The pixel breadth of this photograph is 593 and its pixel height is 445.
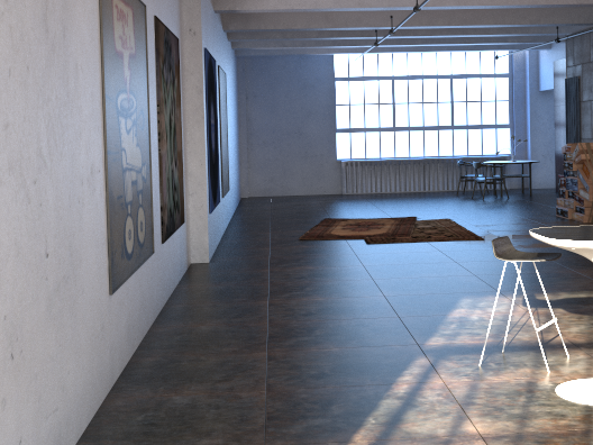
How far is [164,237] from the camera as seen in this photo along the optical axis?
376 inches

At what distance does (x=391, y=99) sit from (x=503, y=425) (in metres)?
20.7

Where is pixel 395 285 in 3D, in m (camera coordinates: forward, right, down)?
(10.10, 1.01, 0.64)

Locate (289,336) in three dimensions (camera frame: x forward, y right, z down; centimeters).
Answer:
(779, -5, 88)

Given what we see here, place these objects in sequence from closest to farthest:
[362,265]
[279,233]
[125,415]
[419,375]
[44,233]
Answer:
[44,233] < [125,415] < [419,375] < [362,265] < [279,233]

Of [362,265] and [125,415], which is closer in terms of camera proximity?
[125,415]

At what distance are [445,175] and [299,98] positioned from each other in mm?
4230

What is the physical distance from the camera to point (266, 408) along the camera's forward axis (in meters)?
5.79

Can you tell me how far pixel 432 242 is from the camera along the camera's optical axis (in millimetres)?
13913

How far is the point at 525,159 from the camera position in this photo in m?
25.5

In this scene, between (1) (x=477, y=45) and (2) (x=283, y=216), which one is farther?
(1) (x=477, y=45)

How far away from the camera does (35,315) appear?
4.46 m

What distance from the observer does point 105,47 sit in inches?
251

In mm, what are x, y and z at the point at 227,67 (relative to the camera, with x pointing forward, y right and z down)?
(19177, -1332, -2984)

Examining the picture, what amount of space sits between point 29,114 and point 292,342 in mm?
3633

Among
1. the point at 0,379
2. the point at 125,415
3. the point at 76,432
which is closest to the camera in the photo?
the point at 0,379

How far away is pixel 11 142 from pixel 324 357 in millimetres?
3443

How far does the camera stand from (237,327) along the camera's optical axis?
27.0ft

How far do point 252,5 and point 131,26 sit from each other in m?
7.57

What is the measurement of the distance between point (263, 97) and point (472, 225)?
33.9 feet

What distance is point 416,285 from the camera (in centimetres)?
1005

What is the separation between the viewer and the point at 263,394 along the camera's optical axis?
6.09 m

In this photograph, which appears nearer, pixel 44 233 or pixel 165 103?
pixel 44 233
